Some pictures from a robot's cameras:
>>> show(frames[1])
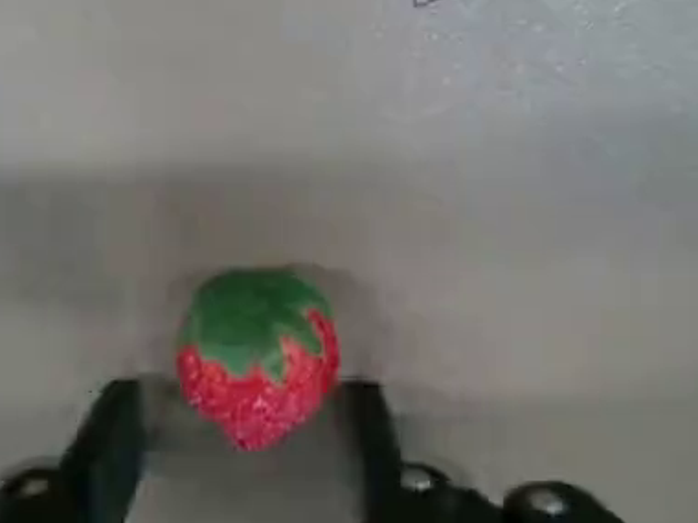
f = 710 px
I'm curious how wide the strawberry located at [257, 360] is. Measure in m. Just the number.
0.034

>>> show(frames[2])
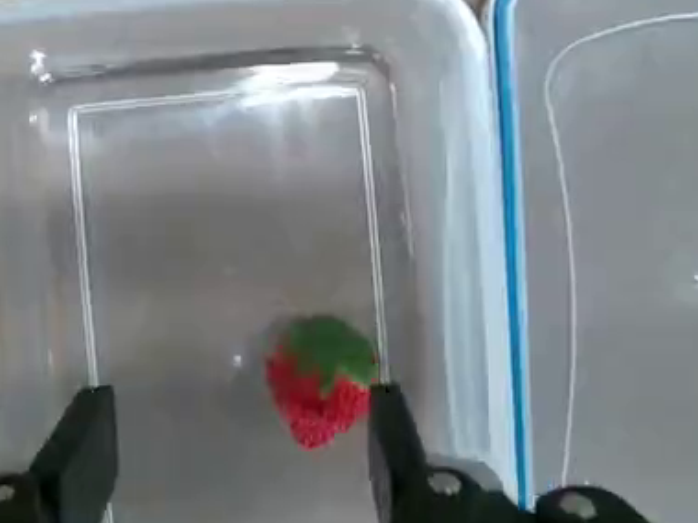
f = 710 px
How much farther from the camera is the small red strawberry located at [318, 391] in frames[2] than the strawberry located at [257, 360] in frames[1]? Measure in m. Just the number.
0.067

